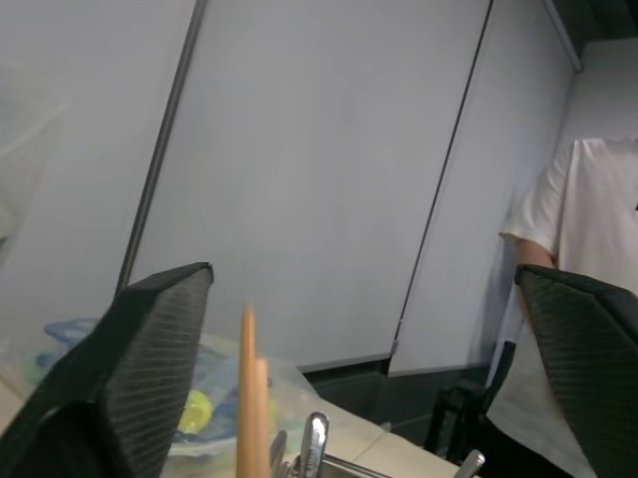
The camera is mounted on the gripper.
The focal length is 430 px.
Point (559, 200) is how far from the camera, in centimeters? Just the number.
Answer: 87.4
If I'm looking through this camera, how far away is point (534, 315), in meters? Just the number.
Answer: 0.096
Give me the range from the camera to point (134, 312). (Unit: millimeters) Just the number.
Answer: 70
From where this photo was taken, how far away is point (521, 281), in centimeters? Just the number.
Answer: 10.4
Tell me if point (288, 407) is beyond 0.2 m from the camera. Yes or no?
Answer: Yes.
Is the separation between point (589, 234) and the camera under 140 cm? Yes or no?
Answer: Yes.
